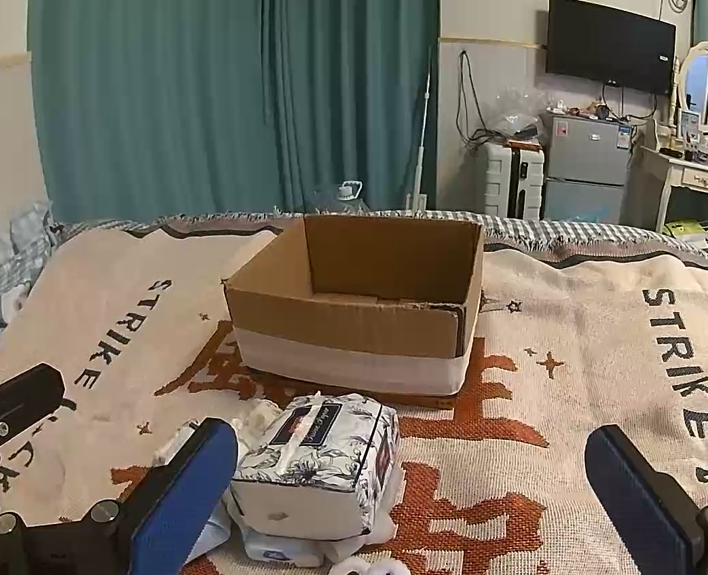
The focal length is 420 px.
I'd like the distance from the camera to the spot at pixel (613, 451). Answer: 0.3 ft.
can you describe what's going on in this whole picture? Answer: it's a bedroom seen from behind a gripper's blue and black fingers, with a cardboard box and a flower-print package sitting on a cream and rust patterned blanket. behind that there are long curtains, a suitcase and a small fridge. a flat screen is up on the wall and there's part of a white table with a mirror on the right.
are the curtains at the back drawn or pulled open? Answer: they're drawn closed.
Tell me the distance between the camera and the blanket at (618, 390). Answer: 1.1 ft, roughly.
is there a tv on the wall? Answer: yes, there's a black flat screen mounted up on the right.
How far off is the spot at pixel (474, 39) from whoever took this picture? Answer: Approximately 6.0 ft.
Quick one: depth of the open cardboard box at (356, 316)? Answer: Approximately 1.1 ft.
